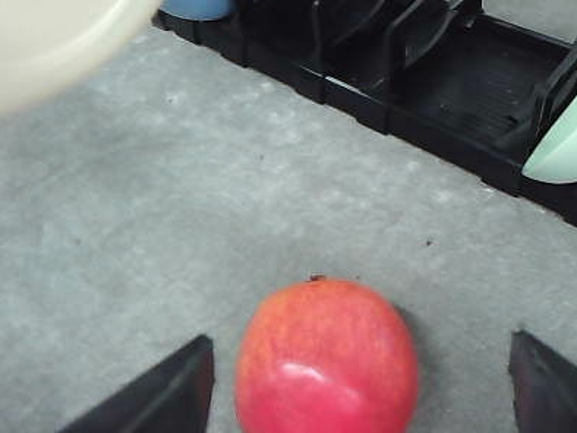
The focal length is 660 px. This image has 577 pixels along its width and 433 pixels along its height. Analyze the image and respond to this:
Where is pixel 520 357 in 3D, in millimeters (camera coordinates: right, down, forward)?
(42, 25, 116)

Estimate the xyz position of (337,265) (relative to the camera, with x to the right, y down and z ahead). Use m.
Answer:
(0.026, 0.027, 0.357)

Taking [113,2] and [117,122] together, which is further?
[117,122]

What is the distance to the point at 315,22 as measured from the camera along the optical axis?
384mm

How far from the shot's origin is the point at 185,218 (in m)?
0.40

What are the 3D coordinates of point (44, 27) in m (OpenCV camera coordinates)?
(-0.096, -0.076, 0.275)

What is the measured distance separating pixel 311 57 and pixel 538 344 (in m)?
0.34

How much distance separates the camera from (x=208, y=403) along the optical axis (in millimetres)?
123

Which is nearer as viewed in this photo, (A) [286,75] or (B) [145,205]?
(B) [145,205]

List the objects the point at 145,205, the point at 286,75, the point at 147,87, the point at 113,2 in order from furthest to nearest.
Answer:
the point at 147,87
the point at 286,75
the point at 145,205
the point at 113,2

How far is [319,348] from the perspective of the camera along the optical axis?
25.2 cm

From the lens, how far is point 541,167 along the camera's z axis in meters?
0.28

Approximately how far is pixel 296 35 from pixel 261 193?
12.8cm

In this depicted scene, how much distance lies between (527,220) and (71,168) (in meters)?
0.28

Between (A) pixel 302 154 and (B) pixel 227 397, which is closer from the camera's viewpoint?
(B) pixel 227 397

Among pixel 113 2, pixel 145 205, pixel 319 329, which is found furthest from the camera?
pixel 145 205

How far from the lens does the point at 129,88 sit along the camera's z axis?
47.8 centimetres

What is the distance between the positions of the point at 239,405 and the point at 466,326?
0.12m

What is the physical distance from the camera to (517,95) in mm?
399

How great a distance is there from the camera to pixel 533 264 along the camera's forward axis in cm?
33.4

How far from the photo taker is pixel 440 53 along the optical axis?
0.43 metres

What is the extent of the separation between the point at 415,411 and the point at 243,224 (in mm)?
146

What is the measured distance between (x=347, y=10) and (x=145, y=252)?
8.30 inches
